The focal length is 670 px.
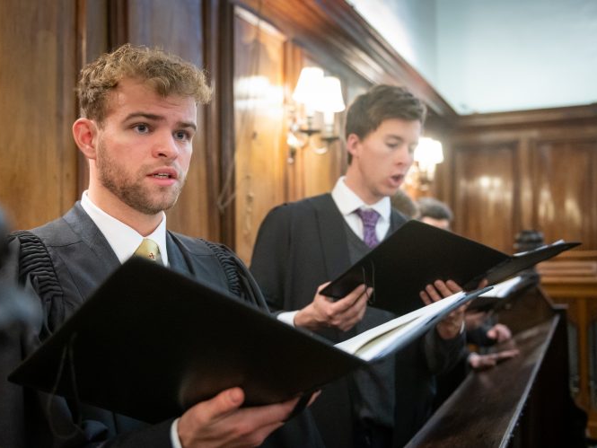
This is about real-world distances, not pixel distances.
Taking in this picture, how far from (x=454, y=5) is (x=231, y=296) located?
8.52 metres

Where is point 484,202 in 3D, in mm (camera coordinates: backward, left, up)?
(-8158, -2268, 263)

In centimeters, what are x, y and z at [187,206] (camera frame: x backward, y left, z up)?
(-304, 51, 8)

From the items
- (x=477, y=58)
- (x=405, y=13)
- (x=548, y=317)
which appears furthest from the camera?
(x=477, y=58)

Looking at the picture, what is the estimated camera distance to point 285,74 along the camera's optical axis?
4089 mm

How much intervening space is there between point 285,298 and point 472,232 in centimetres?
626

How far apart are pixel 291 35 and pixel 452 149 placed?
4.56 meters

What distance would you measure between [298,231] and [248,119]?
4.44ft

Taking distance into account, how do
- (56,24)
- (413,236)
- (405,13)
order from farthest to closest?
(405,13) > (56,24) > (413,236)

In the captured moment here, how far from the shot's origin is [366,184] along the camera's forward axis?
8.10 ft

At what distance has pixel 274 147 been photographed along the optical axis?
3955 millimetres

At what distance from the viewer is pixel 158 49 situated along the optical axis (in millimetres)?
1644

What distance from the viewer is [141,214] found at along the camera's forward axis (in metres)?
1.47

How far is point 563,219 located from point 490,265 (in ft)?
21.2

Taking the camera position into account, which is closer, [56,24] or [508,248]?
[56,24]

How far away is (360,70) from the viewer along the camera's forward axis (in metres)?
5.18

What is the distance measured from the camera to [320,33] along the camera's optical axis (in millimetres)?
4358

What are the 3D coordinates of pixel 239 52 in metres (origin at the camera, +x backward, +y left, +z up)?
(-3.52, 0.31, 0.91)

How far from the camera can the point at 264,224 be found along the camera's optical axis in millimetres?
2457

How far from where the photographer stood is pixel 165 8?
2889 mm

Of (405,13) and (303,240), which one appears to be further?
(405,13)

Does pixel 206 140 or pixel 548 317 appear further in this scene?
pixel 548 317

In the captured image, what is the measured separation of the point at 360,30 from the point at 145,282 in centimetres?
400
